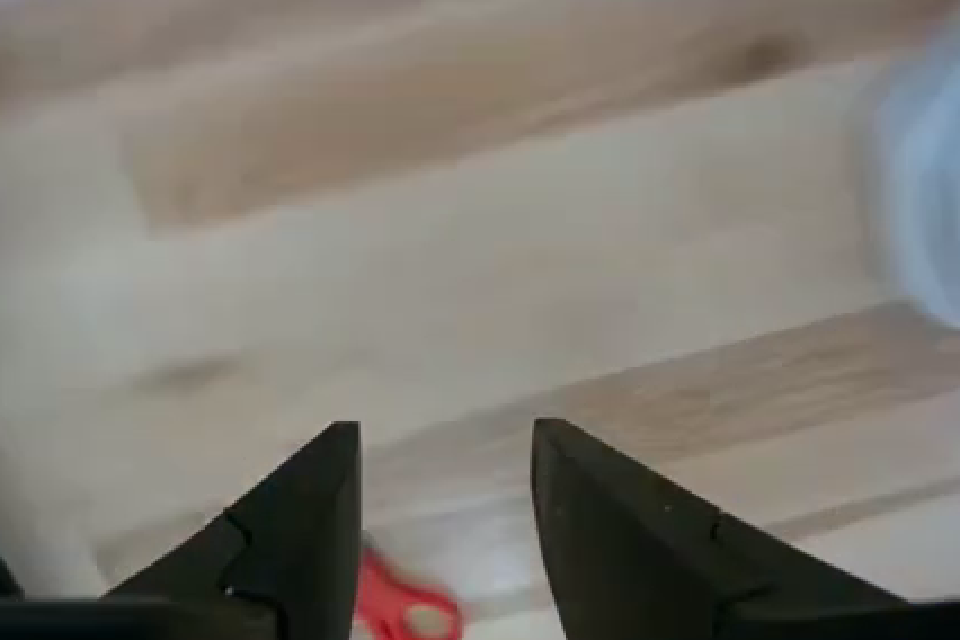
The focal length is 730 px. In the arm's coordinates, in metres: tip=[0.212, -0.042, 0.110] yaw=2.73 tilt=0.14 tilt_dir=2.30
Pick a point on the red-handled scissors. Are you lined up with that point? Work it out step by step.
Red-handled scissors: at (388, 596)
Going straight down, the gripper lands at: (370, 230)
Offset right in the image: about 0.006 m
Offset up in the image: about -0.153 m
Image right, in the arm's axes = (cos(yaw), sin(yaw)) = (cos(2.73), sin(2.73)) = (-0.916, 0.400)
Image up, in the arm's axes = (-sin(yaw), cos(yaw)) = (-0.400, -0.916)
Move = offset right * image right + offset up * image up = 0.006 * (-0.916, 0.400) + (-0.153) * (-0.400, -0.916) = (0.056, 0.143) m
Target = tip + move = (0.212, -0.042) + (0.056, 0.143) = (0.268, 0.101) m
Length of the move = sqrt(0.056^2 + 0.143^2) = 0.154 m
Lined up (within 0.02 m)? 0.154 >= 0.02, so no
